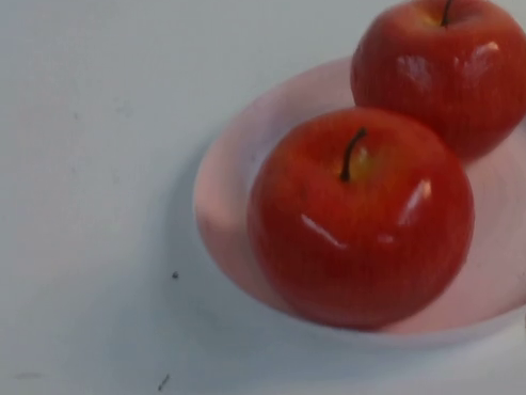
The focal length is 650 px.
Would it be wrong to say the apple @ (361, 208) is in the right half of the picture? no
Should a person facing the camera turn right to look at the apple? no
